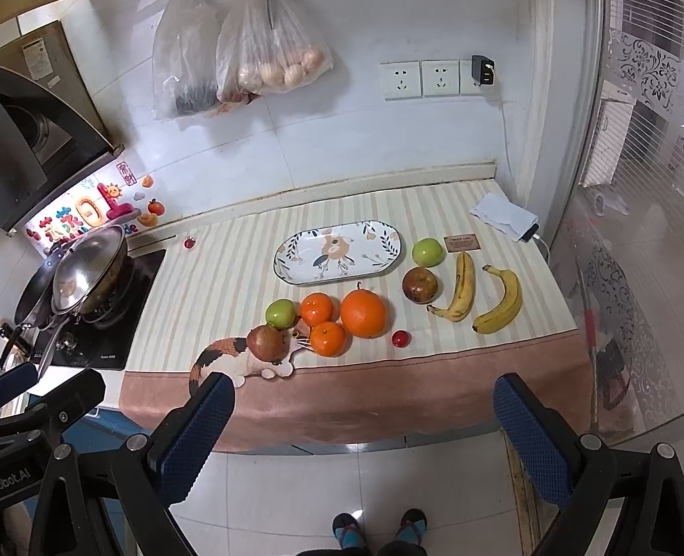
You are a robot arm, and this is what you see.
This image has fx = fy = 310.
what is distance of the point at x=573, y=380 to the camera
The camera is 43.5 cm from the point at x=573, y=380.
I need to know: is the point at x=313, y=392 over 110 cm from the camera? Yes or no?
No
Give the depth of the point at x=344, y=543 relative to the camera.
The camera is 81.7 cm from the point at x=344, y=543.
How far does the point at x=279, y=273 lie from the point of view of this shot?
I'd say 65.3 cm.
Estimate the distance between the camera and the point at x=258, y=140.
The camera is 69.5 cm from the point at x=258, y=140.
Please identify which of the point at x=329, y=479 and the point at x=488, y=42 is nearest the camera.
Should be the point at x=488, y=42.
How far is the point at x=344, y=543 away from the point at x=573, y=380?
It's about 95.8 cm.
